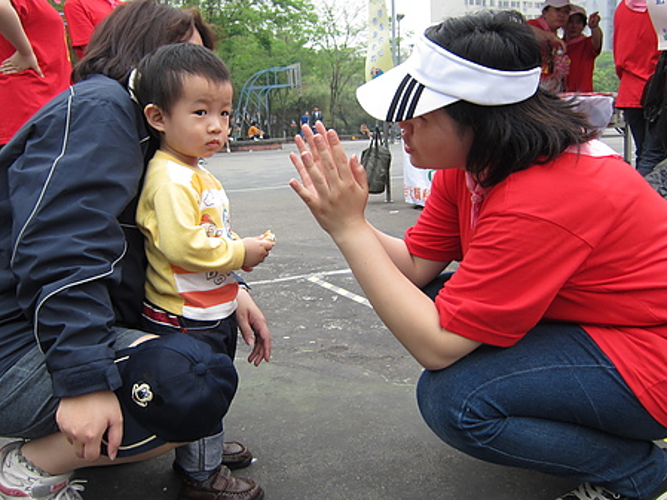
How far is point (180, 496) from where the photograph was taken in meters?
1.86

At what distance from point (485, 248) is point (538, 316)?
0.66 ft

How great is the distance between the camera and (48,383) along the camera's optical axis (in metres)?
1.50

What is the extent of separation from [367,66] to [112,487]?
591 cm

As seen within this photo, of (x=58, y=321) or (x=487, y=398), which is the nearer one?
(x=58, y=321)

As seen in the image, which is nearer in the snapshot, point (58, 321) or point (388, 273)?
point (58, 321)

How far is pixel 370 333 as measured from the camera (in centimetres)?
315

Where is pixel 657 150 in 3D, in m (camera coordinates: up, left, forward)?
(0.74, -2.39, 5.13)

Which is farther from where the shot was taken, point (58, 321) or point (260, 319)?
point (260, 319)

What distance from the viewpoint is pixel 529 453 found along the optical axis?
64.7 inches

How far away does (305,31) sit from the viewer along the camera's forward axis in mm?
33973

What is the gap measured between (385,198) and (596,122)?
6025 millimetres

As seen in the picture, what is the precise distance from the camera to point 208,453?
182cm

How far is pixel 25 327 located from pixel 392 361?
1.58 m

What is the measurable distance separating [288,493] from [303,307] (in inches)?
68.3

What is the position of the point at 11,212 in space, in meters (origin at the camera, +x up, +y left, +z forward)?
(0.09, 0.74, 1.56)

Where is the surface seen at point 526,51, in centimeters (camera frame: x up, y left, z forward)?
(45, -44, 158)

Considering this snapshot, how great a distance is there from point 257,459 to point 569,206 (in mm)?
1192

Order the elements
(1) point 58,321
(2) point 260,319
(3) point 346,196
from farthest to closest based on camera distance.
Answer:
(2) point 260,319, (3) point 346,196, (1) point 58,321

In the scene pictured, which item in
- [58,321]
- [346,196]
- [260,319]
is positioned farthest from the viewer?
[260,319]

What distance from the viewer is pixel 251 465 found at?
2.06m

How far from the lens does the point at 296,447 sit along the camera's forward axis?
2150mm

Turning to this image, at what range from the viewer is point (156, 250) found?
5.63 ft
